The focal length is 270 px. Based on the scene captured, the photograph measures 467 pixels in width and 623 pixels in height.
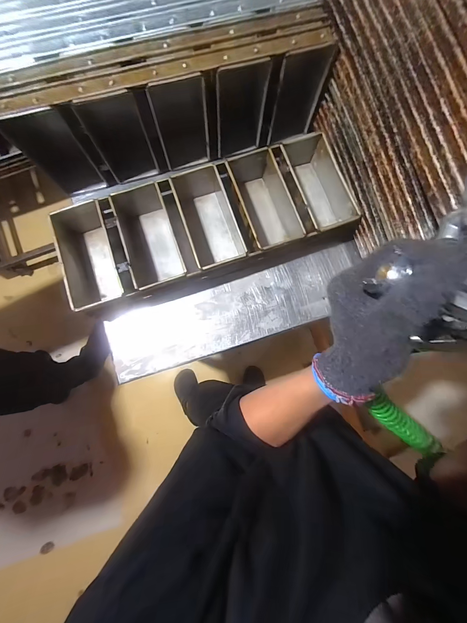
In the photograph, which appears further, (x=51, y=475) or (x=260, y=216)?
(x=51, y=475)

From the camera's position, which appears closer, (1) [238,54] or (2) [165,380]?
(1) [238,54]

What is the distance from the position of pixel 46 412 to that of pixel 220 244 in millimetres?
1348

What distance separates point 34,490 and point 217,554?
174.4 cm

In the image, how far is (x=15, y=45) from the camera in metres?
0.43

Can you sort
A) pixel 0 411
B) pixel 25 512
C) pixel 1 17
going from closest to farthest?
pixel 1 17 < pixel 0 411 < pixel 25 512

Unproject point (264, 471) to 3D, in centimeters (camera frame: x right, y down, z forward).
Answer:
(3.4, 17.7, 29.9)

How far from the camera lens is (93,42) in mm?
445

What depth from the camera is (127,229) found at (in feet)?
1.99

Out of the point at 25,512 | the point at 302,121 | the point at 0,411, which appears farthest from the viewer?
the point at 25,512

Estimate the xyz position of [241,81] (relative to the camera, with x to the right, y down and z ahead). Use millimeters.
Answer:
(17, -511, 600)

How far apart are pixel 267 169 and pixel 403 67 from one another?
296 mm

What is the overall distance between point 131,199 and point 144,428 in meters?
1.21

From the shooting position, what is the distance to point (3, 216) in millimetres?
1404

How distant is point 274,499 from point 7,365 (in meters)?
1.21

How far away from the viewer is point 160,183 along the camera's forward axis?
1.761 feet

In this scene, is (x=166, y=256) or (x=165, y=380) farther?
(x=165, y=380)

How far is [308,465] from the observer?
12.66 inches

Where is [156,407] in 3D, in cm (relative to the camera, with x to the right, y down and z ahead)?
(-40.5, 50.8, 142.1)

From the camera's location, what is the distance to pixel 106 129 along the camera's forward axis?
492 mm

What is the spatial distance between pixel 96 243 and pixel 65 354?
1042 mm

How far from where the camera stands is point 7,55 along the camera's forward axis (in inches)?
16.99

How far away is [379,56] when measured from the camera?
0.42 meters
